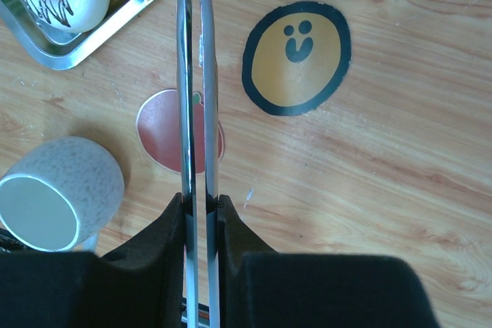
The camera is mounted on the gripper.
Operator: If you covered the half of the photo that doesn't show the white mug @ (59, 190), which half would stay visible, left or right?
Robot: Left
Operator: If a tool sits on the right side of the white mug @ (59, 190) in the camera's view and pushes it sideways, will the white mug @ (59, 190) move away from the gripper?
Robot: Yes
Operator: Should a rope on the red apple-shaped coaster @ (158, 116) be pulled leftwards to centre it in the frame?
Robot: No
